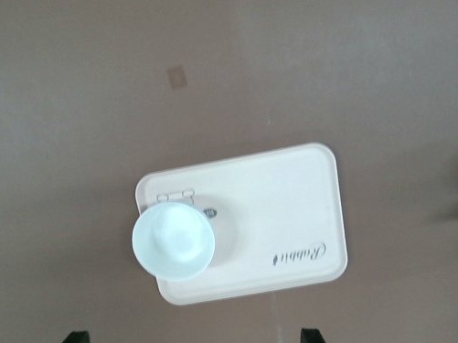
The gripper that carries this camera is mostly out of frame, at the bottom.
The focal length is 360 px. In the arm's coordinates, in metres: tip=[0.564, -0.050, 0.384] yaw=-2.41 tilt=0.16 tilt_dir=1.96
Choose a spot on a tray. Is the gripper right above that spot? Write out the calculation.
Tray: pixel (290, 220)
Spot straight below the gripper: (226, 182)
Gap right in the picture ≈ 0.098 m
Gap up in the picture ≈ -0.062 m
Picture right, in the arm's axes = (cos(yaw), sin(yaw)) = (cos(-2.41), sin(-2.41)) = (-0.744, -0.668)
Picture up, in the arm's axes = (-sin(yaw), cos(yaw)) = (0.668, -0.744)
Move = gap right × picture right + gap up × picture up = 0.098 × (-0.744, -0.668) + (-0.062) × (0.668, -0.744) = (-0.114, -0.019) m
New position = tip + move = (0.564, -0.050) + (-0.114, -0.019) = (0.450, -0.069) m
Distance to move = √((-0.114)² + (-0.019)²) = 0.116 m
Lined up (within 0.02 m)? 0.116 ≥ 0.02, so no
